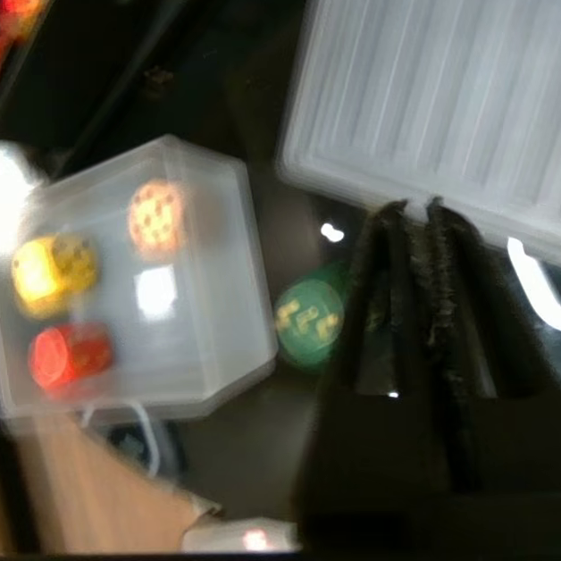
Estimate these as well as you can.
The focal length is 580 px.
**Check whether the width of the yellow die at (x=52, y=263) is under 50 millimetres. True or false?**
False.

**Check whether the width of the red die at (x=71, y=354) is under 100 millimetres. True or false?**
True.

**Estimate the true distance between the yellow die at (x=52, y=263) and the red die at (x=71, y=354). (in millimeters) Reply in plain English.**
Approximately 84 millimetres.

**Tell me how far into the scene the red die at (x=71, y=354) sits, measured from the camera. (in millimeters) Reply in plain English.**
Close to 512 millimetres.

